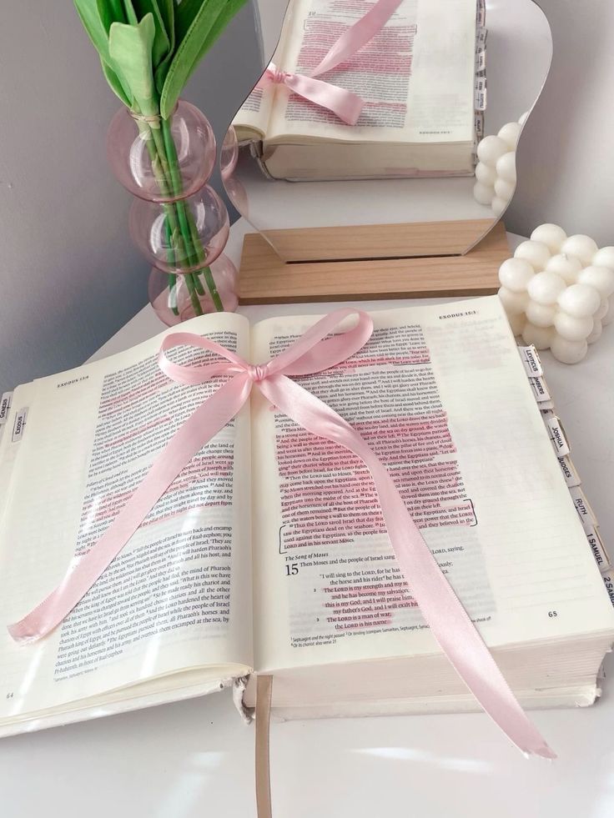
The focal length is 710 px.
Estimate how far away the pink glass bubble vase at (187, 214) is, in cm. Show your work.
Opposite edges: (123, 108), (176, 324)
Physical size: about 20.2 cm
Size in the image = sqrt((176 - 123)^2 + (324 - 108)^2) = 222 px
Distance from the camera = focal length * physical size / size in the image = 710 * 20.2 / 222 = 64.6 cm
